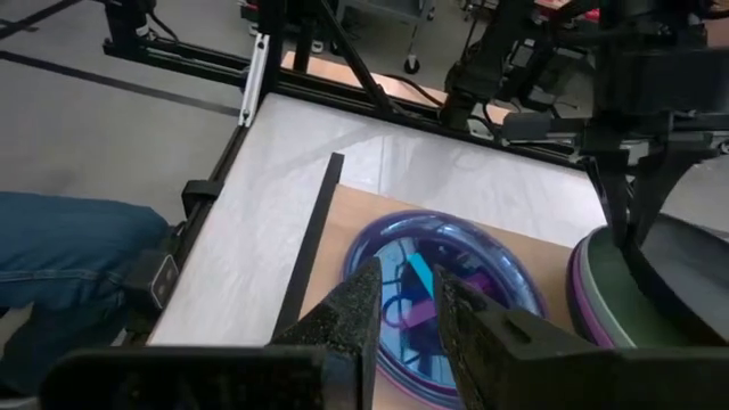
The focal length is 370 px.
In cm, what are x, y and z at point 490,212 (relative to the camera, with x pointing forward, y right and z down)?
(59.0, 19.6, 1.0)

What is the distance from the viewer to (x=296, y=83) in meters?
0.698

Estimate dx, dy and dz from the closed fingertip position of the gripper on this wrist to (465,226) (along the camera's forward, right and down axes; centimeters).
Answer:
(20.2, 7.2, -0.2)

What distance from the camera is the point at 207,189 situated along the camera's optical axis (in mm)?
477

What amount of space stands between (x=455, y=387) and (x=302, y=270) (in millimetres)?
117

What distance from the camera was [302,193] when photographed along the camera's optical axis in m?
0.518

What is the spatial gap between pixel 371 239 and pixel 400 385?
108 millimetres

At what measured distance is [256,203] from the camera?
0.486m

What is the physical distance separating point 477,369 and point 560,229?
608 millimetres

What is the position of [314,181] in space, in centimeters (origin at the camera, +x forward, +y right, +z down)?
(54.1, -7.7, -3.6)

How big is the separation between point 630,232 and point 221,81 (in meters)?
0.648

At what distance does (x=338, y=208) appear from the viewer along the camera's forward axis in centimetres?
30.5

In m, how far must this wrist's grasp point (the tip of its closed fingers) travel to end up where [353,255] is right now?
0.164

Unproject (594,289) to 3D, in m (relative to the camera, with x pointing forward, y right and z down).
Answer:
(0.258, 0.159, 0.059)

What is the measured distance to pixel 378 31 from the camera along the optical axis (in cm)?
280.8

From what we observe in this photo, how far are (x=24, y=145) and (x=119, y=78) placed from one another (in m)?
0.602

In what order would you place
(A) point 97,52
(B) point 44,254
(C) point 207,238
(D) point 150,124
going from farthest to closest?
(A) point 97,52 > (D) point 150,124 > (B) point 44,254 > (C) point 207,238

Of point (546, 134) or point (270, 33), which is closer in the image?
point (546, 134)

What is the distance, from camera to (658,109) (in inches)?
8.95

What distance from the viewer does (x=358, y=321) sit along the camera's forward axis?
0.222 feet

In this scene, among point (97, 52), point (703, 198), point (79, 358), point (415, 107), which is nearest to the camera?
point (79, 358)

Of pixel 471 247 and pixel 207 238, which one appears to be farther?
pixel 207 238

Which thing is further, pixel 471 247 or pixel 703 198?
pixel 703 198

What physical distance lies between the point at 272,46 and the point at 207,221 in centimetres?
32.5

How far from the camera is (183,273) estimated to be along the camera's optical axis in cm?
39.2

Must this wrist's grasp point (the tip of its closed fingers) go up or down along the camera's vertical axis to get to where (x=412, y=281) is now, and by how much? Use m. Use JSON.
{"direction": "down", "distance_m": 0.037}

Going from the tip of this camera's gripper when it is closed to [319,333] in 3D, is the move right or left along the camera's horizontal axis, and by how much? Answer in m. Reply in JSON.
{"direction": "left", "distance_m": 0.019}
